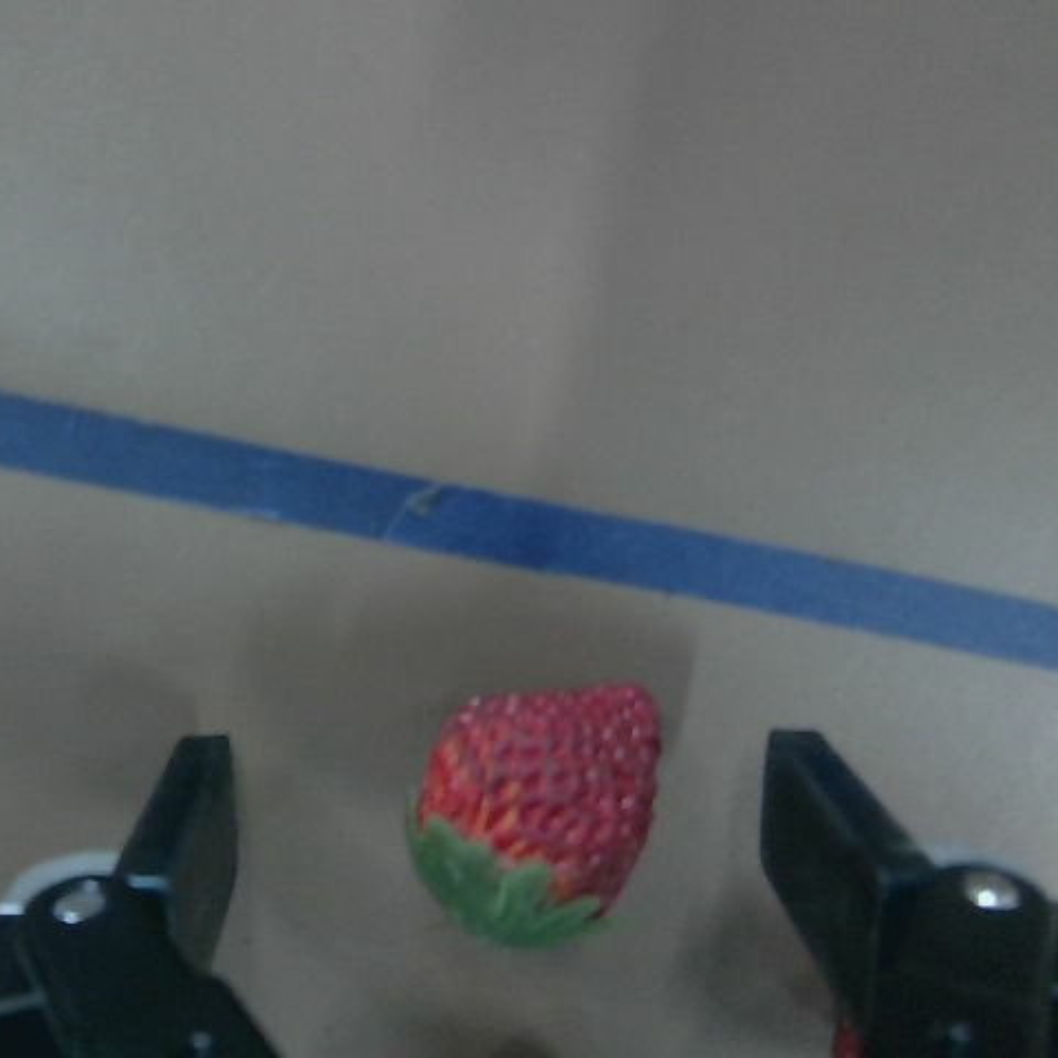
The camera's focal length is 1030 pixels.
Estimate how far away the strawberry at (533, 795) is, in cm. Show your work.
Actual size ≈ 3.1 cm
Edge pixels: (533, 695), (533, 944)
Size in pixels = 944 − 695 = 249 px
Distance = focal length × actual size / size in pixels = 1030 × 3.1 / 249 = 12.8 cm
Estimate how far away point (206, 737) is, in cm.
14.6
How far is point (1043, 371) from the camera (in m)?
0.141
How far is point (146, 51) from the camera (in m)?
0.118
